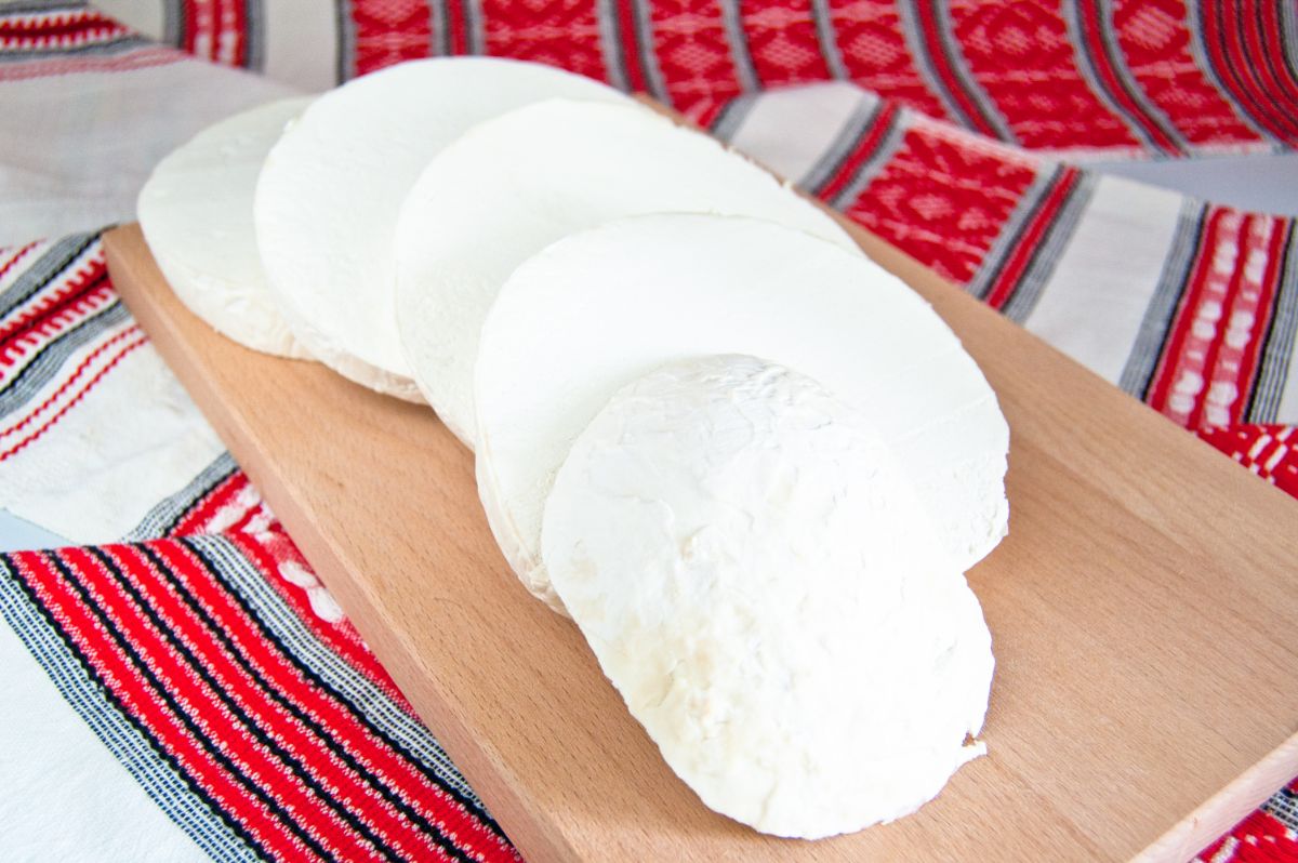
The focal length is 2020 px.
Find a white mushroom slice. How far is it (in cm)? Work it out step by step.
Location: (723, 311)
Edges: (481, 343), (988, 385)
Size in the image = sqrt((988 - 481)^2 + (385 - 343)^2) = 509 px
True size ≈ 12.0 cm
Distance = focal length * true size / size in the image = 2020 * 12.0 / 509 = 47.6 cm
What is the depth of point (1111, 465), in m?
0.518
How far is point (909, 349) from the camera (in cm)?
49.6
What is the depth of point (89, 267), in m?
0.602
